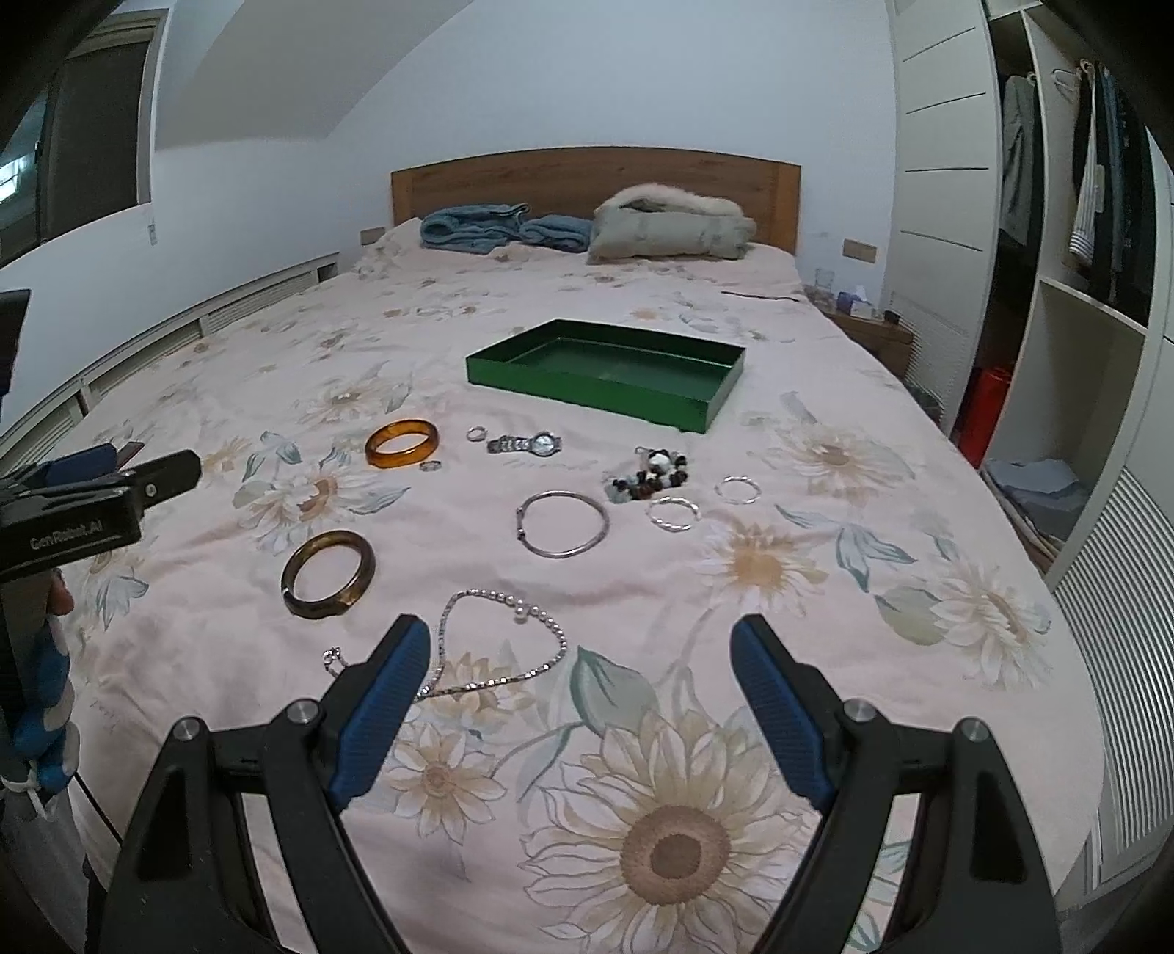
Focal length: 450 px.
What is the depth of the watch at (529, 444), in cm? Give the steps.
Real span: about 6.8 cm
Opposite edges: (486, 444), (560, 444)
Span in pixels = 560 - 486 = 74 px
Distance = focal length * real span / span in pixels = 450 * 6.8 / 74 = 41.4 cm
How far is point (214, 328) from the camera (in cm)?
135.3
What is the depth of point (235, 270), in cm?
136.9
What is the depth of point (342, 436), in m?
0.43
